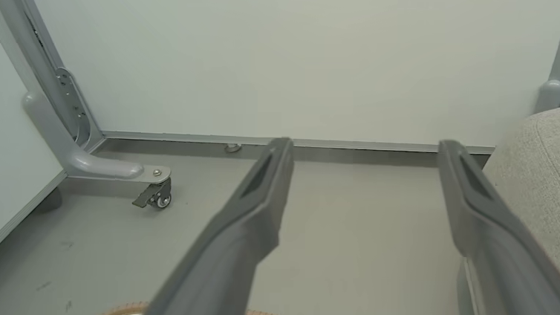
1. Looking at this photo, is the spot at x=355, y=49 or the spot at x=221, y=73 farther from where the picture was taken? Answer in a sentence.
Between the spot at x=355, y=49 and the spot at x=221, y=73, the more distant from the lens is the spot at x=221, y=73.
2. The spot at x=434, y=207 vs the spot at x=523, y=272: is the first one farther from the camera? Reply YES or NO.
YES
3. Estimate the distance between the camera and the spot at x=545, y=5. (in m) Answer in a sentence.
The image puts the spot at x=545, y=5 at a depth of 0.499 m.
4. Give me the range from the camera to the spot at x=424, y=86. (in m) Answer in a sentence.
From where the picture was taken, the spot at x=424, y=86 is about 0.648 m away.
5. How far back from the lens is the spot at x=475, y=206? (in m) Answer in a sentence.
From the lens, the spot at x=475, y=206 is about 0.078 m away.
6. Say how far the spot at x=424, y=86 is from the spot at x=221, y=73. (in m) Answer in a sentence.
The straight-line distance between the spot at x=424, y=86 and the spot at x=221, y=73 is 0.401 m.
